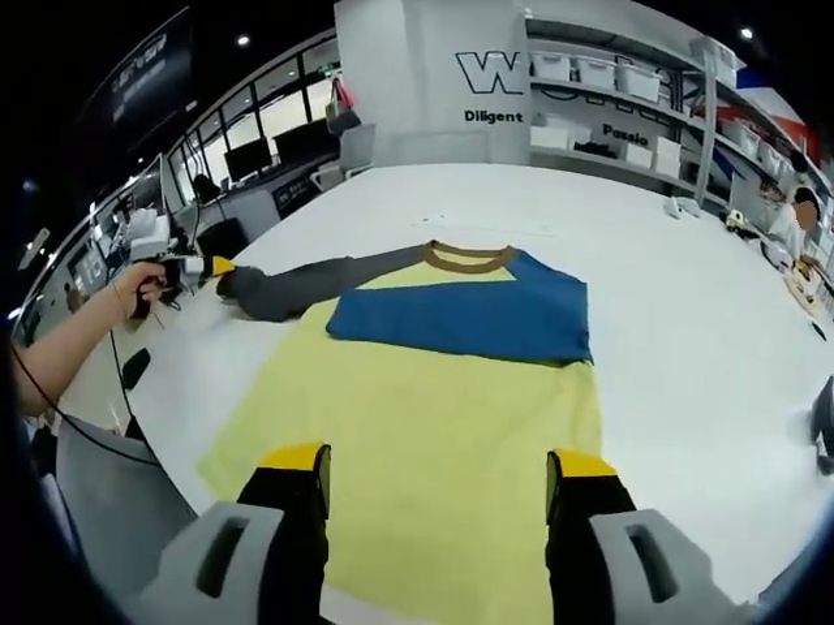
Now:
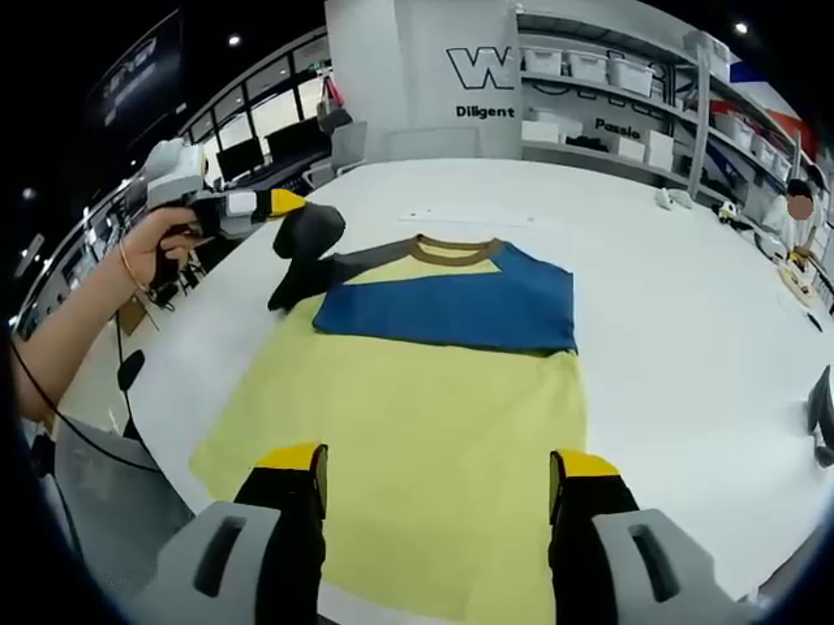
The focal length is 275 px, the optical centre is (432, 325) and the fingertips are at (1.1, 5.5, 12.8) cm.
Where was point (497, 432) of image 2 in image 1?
[512, 442]
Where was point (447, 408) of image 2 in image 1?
[463, 416]
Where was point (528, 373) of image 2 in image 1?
[543, 382]
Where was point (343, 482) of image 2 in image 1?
[349, 486]
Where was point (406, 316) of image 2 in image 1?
[421, 323]
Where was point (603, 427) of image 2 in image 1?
[617, 437]
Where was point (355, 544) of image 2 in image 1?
[360, 549]
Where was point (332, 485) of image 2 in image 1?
[337, 487]
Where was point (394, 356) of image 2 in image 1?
[408, 362]
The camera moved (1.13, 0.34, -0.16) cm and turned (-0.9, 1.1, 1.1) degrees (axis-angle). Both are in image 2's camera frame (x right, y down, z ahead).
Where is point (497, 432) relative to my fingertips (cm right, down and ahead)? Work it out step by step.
In image 1: (512, 442)
Lens distortion: too large to triangulate
Estimated depth: about 20.3 cm
Right of the camera: about 5.1 cm
Down from the camera: about 8.5 cm
From the fingertips = (right, down, depth) - fingertips = (5.1, 8.5, 20.3) - (1.1, 5.5, 12.8) = (4.0, 3.0, 7.5) cm
Between the fingers? no
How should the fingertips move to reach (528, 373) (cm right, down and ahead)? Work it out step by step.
In image 1: (543, 382)
Lens distortion: too large to triangulate
Estimated depth: about 23.8 cm
Right of the camera: about 8.8 cm
Down from the camera: about 4.3 cm
From the fingertips = (right, down, depth) - fingertips = (8.8, 4.3, 23.8) - (1.1, 5.5, 12.8) = (7.7, -1.2, 11.0) cm
Between the fingers? no
